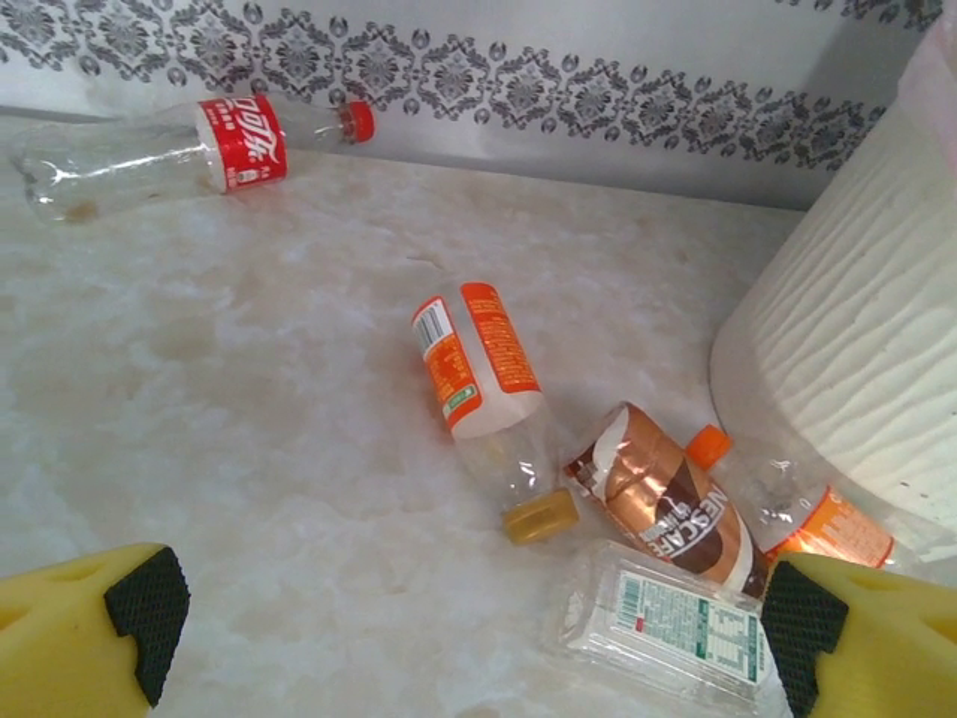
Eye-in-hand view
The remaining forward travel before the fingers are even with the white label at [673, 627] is 11.7 centimeters.
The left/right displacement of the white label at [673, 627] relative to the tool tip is 9.1 centimeters to the right.
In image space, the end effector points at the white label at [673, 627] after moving down.
